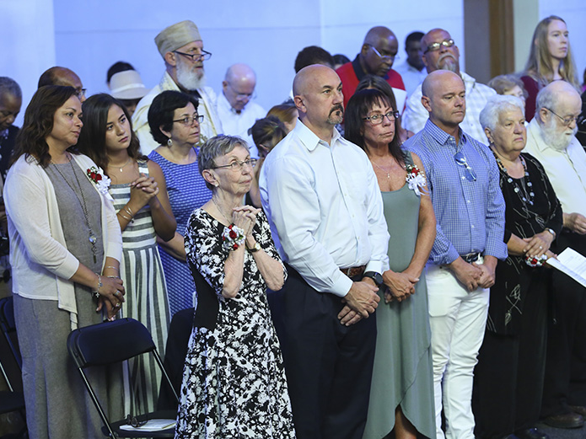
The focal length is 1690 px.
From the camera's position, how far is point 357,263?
7987 mm

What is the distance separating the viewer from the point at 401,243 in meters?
8.66

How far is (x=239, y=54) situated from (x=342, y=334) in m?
11.2

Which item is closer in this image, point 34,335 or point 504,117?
point 34,335

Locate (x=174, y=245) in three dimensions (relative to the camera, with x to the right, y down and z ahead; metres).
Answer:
(-0.65, 0.14, 9.25)

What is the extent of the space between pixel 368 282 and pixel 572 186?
305cm

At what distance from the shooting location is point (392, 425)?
8.38 meters

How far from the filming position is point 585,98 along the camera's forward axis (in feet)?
39.9

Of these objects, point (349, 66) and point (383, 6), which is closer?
point (349, 66)

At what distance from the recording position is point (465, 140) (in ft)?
30.9

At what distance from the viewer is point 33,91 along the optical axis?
1444cm

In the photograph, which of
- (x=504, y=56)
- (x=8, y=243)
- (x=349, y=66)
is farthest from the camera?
(x=504, y=56)

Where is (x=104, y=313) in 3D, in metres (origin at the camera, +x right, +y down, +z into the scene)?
(-0.92, 0.46, 8.31)

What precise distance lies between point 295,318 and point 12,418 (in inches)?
97.2

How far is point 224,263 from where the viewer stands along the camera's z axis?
23.4 feet

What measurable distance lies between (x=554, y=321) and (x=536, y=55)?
14.2 ft

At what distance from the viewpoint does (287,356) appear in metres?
7.80

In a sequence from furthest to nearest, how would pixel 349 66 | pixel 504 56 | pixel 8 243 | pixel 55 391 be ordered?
pixel 504 56 → pixel 349 66 → pixel 8 243 → pixel 55 391

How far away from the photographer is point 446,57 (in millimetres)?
12775

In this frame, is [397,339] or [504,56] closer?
[397,339]

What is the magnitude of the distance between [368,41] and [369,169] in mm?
4717

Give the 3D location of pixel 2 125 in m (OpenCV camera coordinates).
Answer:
(-1.87, -0.60, 10.90)

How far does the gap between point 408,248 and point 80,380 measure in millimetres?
1827
